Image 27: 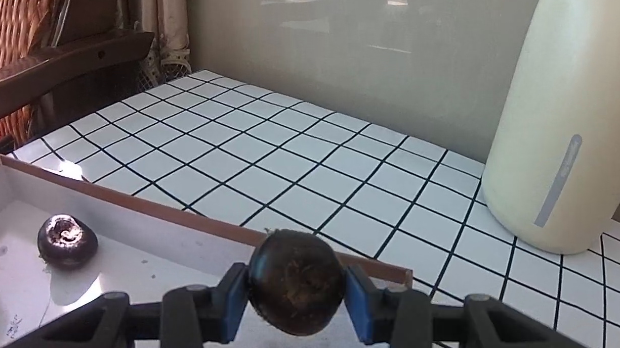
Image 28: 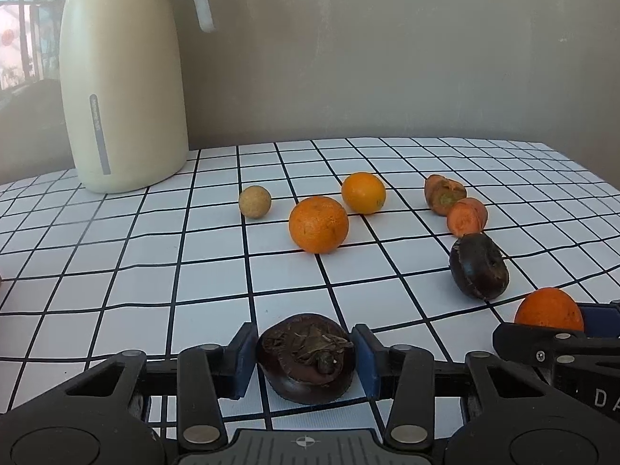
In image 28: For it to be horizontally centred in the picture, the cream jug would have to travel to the right.
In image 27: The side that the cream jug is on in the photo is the right.
